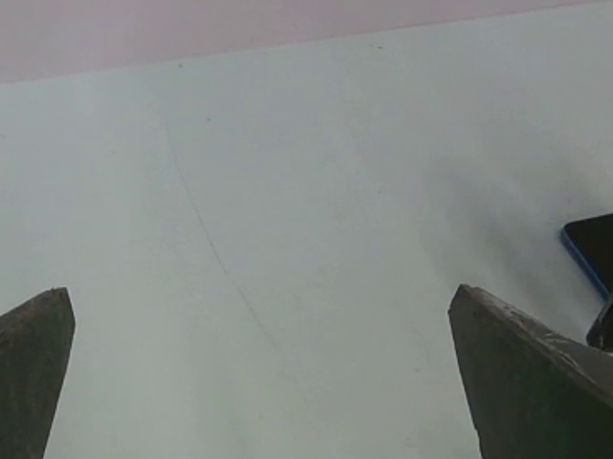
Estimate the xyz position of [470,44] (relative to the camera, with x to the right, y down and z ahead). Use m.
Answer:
(0.182, -0.207, 0.732)

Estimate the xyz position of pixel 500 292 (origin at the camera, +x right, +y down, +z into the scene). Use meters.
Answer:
(0.148, 0.048, 0.510)

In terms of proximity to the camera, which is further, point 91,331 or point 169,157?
point 169,157

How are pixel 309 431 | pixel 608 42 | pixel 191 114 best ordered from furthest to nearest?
pixel 608 42, pixel 191 114, pixel 309 431

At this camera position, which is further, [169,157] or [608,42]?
[608,42]

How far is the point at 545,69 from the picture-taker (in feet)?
2.342

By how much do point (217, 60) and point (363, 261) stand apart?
11.14 inches

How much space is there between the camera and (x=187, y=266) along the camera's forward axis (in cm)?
49.3

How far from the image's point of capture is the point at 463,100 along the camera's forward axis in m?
0.663

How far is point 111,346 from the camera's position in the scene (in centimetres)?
44.1

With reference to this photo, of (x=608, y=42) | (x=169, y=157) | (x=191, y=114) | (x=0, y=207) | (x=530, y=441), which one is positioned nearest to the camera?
(x=530, y=441)

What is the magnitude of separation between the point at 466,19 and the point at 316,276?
42.5cm

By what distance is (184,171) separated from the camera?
1.831ft

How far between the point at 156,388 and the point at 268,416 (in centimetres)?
7.6

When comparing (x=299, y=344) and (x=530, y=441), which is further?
(x=299, y=344)

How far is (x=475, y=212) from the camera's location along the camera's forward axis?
562 mm

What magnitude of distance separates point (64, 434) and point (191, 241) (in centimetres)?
17.3

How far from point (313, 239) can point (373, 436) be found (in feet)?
0.542

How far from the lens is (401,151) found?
60.4 centimetres

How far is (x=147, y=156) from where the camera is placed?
564mm

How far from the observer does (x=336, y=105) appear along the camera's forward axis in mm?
637

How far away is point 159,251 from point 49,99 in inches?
8.46

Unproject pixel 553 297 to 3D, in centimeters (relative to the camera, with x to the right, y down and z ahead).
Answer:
(18.9, 5.2, 51.2)
